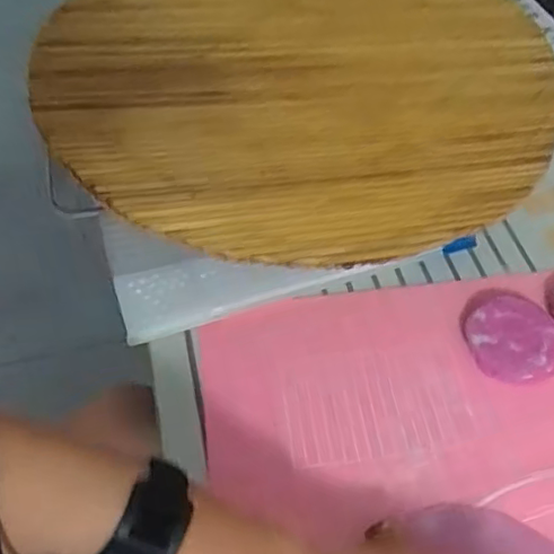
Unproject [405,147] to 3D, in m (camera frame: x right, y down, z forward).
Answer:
(0.102, -0.103, 0.504)

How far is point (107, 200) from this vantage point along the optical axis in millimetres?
461

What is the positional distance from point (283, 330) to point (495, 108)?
25.7cm

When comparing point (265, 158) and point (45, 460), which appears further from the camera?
point (265, 158)

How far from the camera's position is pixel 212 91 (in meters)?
0.53

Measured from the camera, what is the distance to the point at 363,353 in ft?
1.74

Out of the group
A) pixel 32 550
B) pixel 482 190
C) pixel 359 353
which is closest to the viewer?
pixel 32 550

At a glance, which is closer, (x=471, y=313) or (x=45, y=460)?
(x=45, y=460)

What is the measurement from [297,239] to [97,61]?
0.24 m

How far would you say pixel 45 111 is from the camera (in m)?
0.50

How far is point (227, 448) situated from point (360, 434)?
0.10 metres

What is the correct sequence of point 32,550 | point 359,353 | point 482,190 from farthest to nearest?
point 359,353
point 482,190
point 32,550

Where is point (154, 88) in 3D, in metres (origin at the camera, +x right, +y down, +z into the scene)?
(-0.101, -0.155, 0.526)

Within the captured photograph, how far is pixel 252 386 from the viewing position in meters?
0.51

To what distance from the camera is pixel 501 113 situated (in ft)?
1.73

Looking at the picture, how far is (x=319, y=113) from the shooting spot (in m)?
0.53

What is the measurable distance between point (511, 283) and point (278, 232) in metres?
0.25

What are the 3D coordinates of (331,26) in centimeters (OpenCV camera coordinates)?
(5.0, -23.2, 58.5)

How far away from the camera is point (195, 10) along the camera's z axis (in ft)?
1.90

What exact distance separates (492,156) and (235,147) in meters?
0.20

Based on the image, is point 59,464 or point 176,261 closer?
point 59,464

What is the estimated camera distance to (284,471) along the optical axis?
0.48 meters

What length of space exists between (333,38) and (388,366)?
0.970 ft
